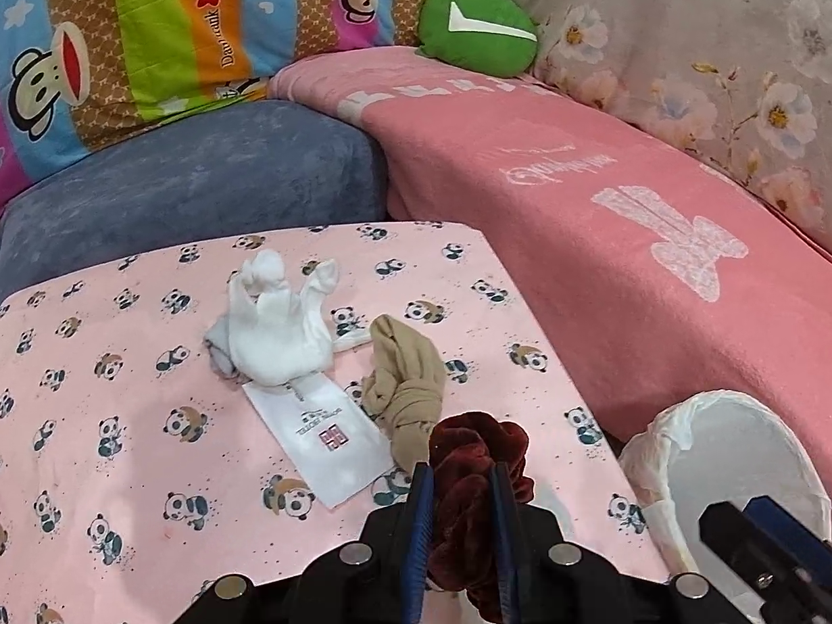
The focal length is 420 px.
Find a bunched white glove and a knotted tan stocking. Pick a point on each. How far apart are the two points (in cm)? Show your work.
Bunched white glove: at (276, 326), depth: about 26.2 cm
Knotted tan stocking: at (408, 392), depth: about 26.8 cm
Offset across the image: about 10.2 cm
Depth offset = 26.8 - 26.2 = 0.6 cm
Distance = sqrt(offset across the image^2 + depth offset^2) = sqrt(10.2^2 + 0.6^2) = 10.2 cm
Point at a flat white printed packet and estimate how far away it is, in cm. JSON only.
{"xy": [326, 446], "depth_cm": 26.3}
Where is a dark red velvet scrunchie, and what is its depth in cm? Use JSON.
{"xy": [474, 466], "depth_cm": 12.3}
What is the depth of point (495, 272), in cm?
43.4
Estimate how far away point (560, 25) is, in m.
0.83
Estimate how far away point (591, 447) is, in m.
0.32
